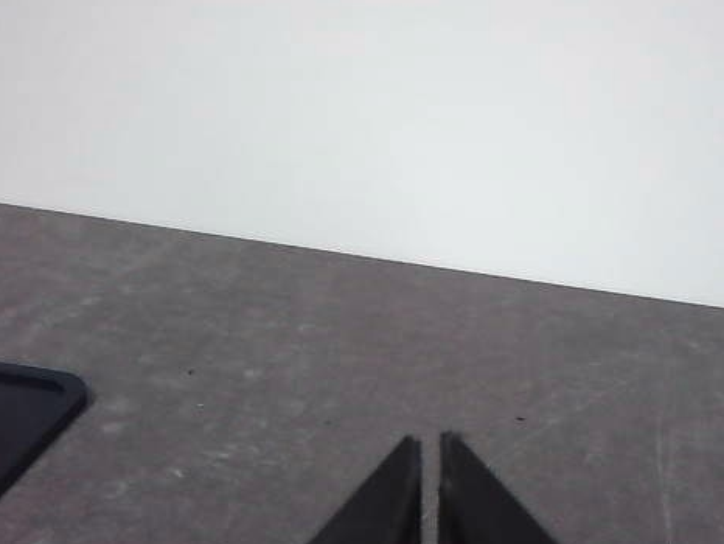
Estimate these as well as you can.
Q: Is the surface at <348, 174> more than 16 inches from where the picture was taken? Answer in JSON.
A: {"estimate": true}
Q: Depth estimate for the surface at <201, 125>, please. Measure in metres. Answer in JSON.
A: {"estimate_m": 0.729}
